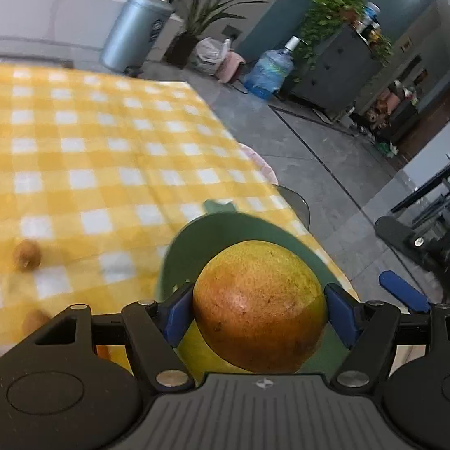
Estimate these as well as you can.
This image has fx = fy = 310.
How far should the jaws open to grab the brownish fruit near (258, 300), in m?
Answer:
about 0.06 metres
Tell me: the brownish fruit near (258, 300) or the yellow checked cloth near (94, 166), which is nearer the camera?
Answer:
the brownish fruit
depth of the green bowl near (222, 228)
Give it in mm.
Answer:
about 265 millimetres
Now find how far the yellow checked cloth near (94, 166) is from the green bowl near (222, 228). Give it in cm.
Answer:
about 17 centimetres
